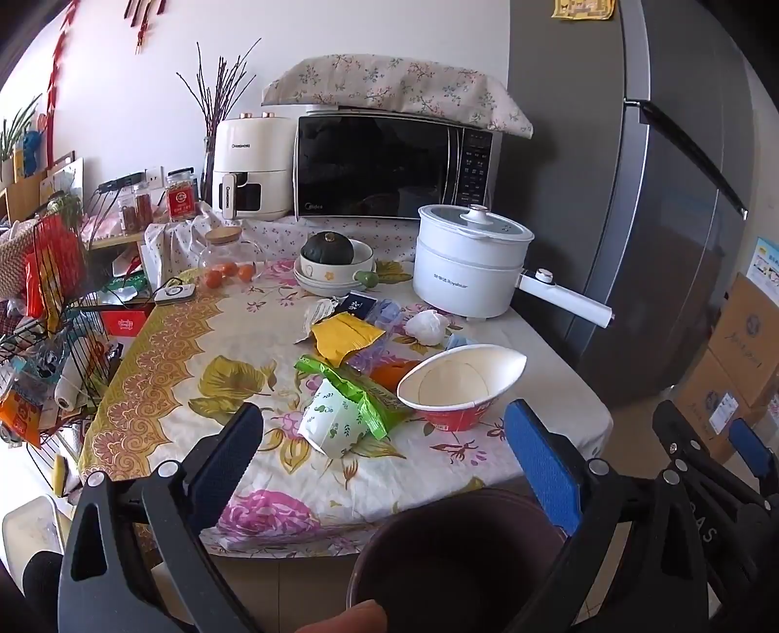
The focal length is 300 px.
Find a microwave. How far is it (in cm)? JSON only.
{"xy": [361, 163], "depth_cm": 60.4}
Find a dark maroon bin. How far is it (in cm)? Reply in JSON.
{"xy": [458, 563], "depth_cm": 40.9}
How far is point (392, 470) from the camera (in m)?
0.29
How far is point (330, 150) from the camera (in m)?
0.57
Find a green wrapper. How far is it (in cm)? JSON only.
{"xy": [382, 412], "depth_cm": 28.1}
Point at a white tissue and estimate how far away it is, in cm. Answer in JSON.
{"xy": [428, 326], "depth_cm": 47.9}
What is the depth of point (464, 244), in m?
0.48
